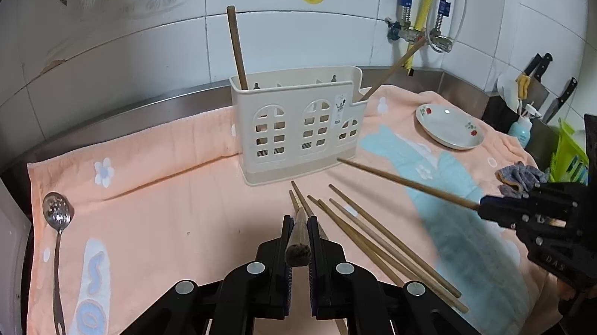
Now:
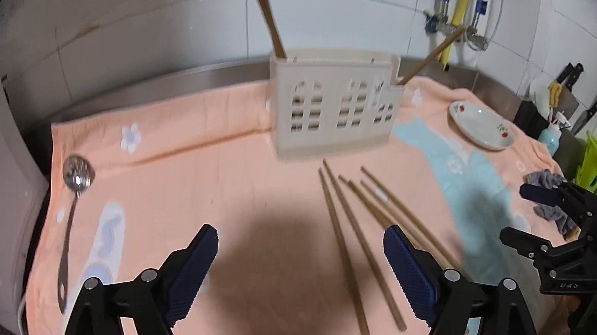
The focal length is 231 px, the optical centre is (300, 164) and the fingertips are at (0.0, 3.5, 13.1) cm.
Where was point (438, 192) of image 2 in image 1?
[407, 200]
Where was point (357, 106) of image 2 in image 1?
[320, 125]
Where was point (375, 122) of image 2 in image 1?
[340, 138]
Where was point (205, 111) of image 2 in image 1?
[173, 141]
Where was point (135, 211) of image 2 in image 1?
[116, 247]
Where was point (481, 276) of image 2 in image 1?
[458, 277]
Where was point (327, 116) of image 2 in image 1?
[292, 139]
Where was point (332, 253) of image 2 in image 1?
[305, 274]
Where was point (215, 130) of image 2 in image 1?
[184, 160]
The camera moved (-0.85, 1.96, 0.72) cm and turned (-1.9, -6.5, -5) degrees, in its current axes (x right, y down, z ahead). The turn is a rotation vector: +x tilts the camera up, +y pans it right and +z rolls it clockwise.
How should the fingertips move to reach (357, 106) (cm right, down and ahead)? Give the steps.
In image 1: (320, 125)
Lens distortion: too large to triangulate
Depth by eye ≈ 28.9 cm
Right of the camera ≈ 7.5 cm
Down from the camera ≈ -7.7 cm
From the fingertips = (right, down, depth) - fingertips = (7.5, -7.7, 28.9) - (0.0, 3.5, 13.1) = (7.5, -11.2, 15.8) cm
Is that point where the fingertips would close? no
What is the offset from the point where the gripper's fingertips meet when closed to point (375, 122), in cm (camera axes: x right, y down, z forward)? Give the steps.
In image 1: (340, 138)
Lens distortion: too large to triangulate
Depth by eye ≈ 32.2 cm
Right of the camera ≈ 10.9 cm
Down from the camera ≈ -6.3 cm
From the fingertips = (right, down, depth) - fingertips = (10.9, -6.3, 32.2) - (0.0, 3.5, 13.1) = (10.9, -9.8, 19.1) cm
Is that point where the fingertips would close? no
